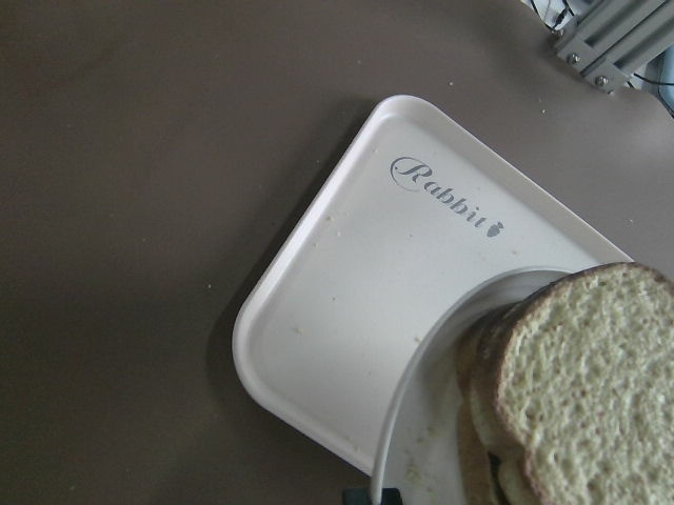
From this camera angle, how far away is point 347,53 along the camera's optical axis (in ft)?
1.095

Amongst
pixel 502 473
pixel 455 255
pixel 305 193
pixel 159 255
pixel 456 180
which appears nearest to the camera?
pixel 502 473

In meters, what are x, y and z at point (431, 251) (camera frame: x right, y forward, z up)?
(0.058, 0.301, 0.002)

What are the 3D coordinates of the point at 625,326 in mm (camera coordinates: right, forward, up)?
(89, 152, -22)

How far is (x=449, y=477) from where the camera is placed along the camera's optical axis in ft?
0.566

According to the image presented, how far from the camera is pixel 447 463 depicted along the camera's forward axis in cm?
17.4

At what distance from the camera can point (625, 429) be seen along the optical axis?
0.460ft

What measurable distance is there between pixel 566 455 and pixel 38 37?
0.989ft

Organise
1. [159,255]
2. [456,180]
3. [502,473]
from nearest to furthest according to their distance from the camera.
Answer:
[502,473]
[159,255]
[456,180]

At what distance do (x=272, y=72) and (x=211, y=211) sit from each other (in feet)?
0.348

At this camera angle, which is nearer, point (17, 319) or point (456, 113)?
point (17, 319)

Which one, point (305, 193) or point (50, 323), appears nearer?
point (50, 323)

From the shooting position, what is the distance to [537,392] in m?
0.140

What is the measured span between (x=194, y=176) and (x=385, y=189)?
0.115 metres

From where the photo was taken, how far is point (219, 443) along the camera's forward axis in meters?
0.220

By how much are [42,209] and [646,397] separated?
0.821ft

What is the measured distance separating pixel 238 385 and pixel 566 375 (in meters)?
0.147

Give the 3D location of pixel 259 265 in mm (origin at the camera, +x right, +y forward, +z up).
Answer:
(-41, 256, -5)

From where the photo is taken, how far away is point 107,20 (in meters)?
0.274

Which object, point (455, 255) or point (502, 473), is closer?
point (502, 473)

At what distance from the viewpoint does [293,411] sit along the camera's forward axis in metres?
0.230

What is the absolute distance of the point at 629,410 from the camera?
14.3 cm

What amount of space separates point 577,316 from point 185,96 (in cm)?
22.9
